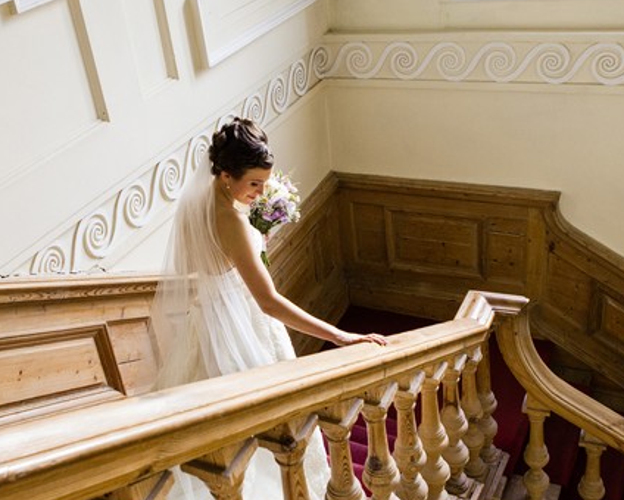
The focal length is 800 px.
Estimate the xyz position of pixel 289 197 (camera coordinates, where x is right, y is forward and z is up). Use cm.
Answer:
(-9, 310, 20)

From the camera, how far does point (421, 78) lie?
476 cm

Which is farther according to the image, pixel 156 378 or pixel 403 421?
pixel 156 378

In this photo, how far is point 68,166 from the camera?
2960mm

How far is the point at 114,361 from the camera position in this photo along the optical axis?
2.98 meters

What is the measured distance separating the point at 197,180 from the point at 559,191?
2.58 metres

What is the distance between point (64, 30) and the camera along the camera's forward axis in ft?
9.52

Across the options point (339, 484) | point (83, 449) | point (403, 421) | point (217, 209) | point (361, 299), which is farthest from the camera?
point (361, 299)

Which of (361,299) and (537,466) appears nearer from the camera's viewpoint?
(537,466)

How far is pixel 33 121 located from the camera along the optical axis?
2.80 m

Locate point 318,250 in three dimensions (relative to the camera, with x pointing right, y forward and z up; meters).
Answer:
(0.04, 5.20, -0.01)

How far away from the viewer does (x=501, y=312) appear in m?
2.72

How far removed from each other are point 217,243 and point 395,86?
233 centimetres

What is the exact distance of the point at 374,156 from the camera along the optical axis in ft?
16.9

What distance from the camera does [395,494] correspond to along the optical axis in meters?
2.28

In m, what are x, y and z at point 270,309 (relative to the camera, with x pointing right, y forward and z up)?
(-0.15, 2.83, -0.21)

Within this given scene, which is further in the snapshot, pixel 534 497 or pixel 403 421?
pixel 534 497

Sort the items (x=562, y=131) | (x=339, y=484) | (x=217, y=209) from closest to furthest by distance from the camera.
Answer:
1. (x=339, y=484)
2. (x=217, y=209)
3. (x=562, y=131)

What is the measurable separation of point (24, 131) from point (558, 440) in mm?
3201

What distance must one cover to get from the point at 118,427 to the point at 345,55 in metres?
4.20

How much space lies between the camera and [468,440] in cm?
297

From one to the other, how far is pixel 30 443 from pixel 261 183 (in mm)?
2036

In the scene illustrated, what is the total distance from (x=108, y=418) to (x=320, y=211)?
4.22 meters
